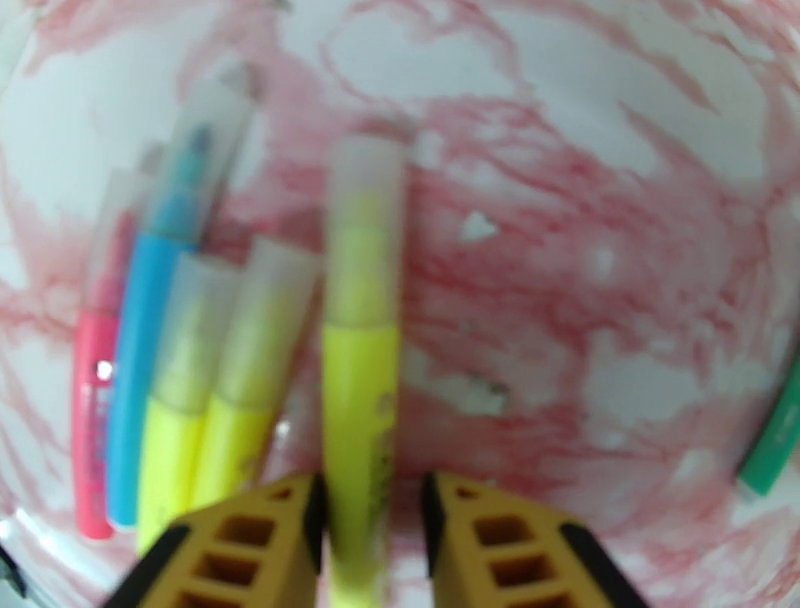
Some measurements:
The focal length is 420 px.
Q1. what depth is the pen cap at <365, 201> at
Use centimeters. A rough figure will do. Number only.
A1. 8

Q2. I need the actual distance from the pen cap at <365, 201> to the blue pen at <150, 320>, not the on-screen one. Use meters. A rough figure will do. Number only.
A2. 0.06

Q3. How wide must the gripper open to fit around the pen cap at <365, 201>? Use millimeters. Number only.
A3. 15

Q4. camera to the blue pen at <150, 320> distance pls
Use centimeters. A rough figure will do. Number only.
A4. 9

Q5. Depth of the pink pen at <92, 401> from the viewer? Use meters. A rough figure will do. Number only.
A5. 0.09

